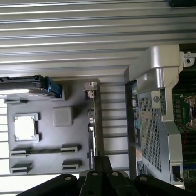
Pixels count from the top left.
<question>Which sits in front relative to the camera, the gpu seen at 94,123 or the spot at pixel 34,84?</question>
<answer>spot at pixel 34,84</answer>
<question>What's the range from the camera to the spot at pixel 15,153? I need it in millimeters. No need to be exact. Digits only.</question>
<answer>329</answer>
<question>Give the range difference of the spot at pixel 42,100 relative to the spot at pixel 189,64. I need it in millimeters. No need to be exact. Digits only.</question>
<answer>142</answer>
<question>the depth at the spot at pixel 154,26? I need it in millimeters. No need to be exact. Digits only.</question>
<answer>397</answer>
